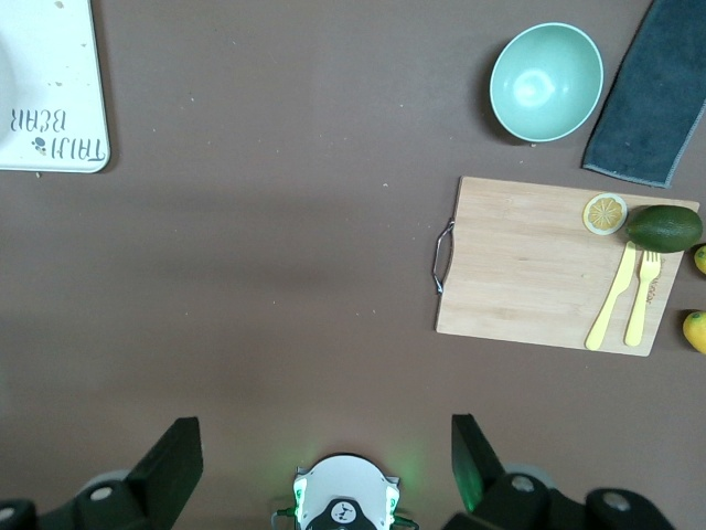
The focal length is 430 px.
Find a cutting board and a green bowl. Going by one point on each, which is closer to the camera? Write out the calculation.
Cutting board: at (531, 276), depth ≈ 62.5 cm
Green bowl: at (547, 74), depth ≈ 54.6 cm
Depths: 54.6 < 62.5
Answer: green bowl
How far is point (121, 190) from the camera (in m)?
0.634
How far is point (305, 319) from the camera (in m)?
0.677
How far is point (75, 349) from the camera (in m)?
0.718
